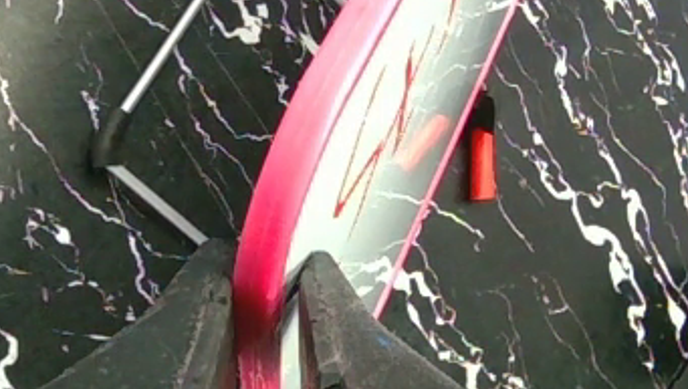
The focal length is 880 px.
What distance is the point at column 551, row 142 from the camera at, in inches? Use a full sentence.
The range from the camera to the point at column 551, row 142 is 20.7 inches.
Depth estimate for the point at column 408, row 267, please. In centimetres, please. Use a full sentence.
The point at column 408, row 267 has a depth from the camera of 43.9 centimetres.
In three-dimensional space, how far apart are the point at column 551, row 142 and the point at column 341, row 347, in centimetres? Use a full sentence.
As the crow flies, the point at column 551, row 142 to the point at column 341, row 347 is 44.8 centimetres.
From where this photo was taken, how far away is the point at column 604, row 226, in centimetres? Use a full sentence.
The point at column 604, row 226 has a depth from the camera of 54.2 centimetres.
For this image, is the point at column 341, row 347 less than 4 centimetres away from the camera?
No.
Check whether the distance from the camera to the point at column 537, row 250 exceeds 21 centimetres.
Yes.
